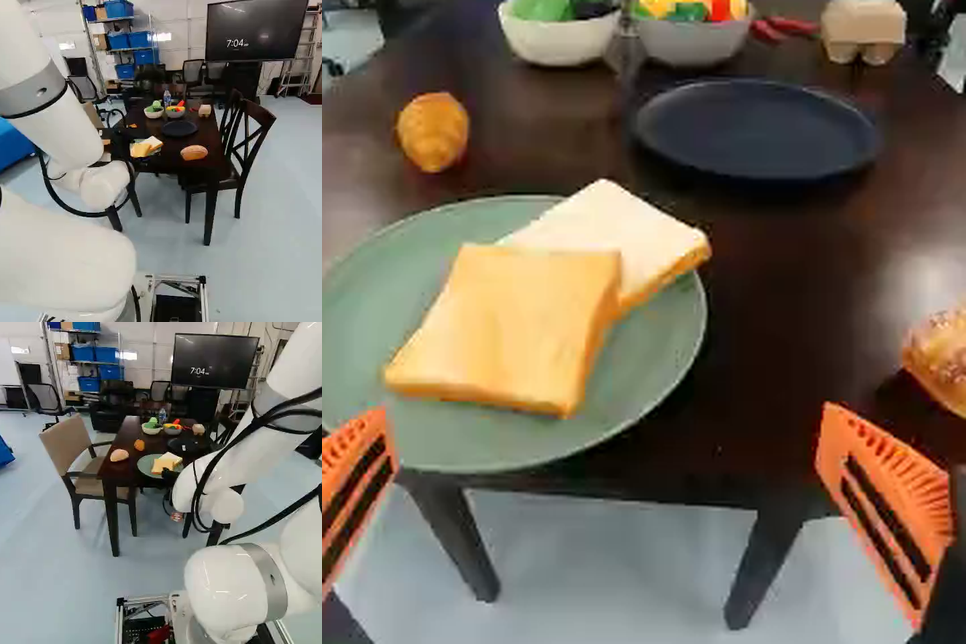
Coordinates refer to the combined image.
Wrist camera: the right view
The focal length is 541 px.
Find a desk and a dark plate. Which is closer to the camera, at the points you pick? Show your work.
Desk: pixel (813, 282), depth ≈ 37.6 cm
Dark plate: pixel (755, 130), depth ≈ 56.0 cm
Depths: 37.6 < 56.0
Closer to the camera: desk
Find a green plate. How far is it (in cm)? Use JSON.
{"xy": [331, 341], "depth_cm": 31.2}
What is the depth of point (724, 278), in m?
0.381
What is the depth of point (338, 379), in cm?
29.2
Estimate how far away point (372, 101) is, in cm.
64.5
